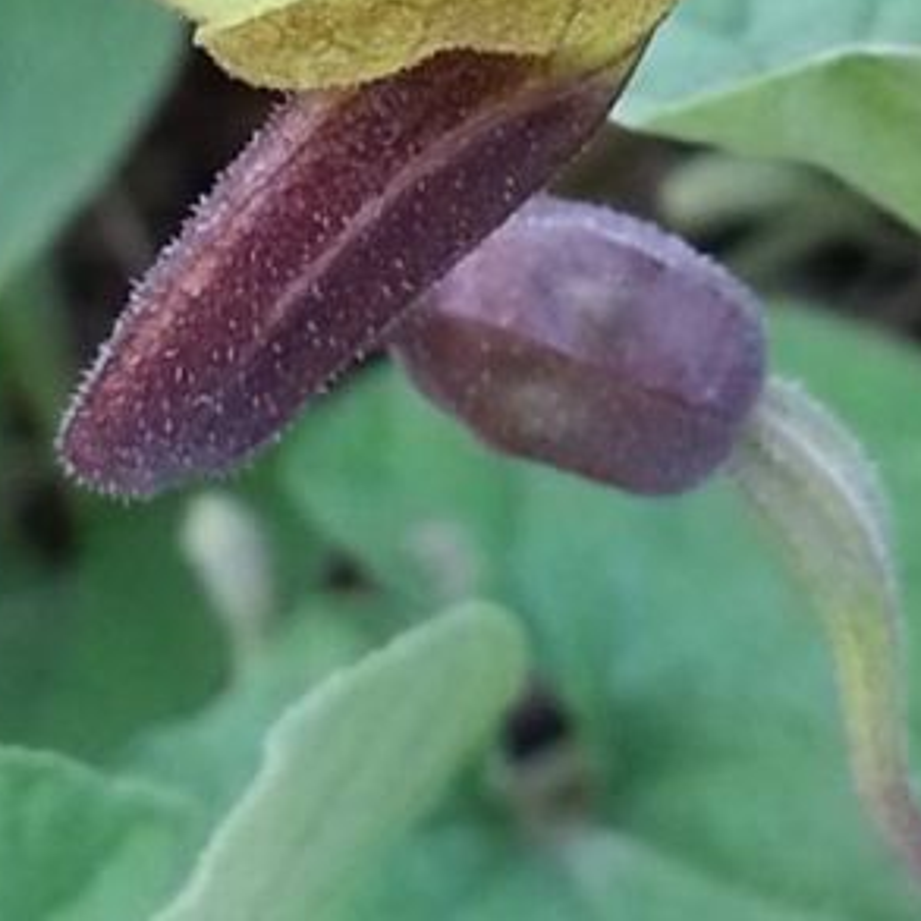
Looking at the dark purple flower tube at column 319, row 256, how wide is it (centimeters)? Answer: Around 0.7 cm across.
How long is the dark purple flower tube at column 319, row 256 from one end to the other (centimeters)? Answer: About 2.1 cm.
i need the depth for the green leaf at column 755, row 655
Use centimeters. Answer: The green leaf at column 755, row 655 sits about 21.9 cm away.
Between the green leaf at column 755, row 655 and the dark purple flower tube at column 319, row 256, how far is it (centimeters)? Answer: It comes to 6.5 cm.
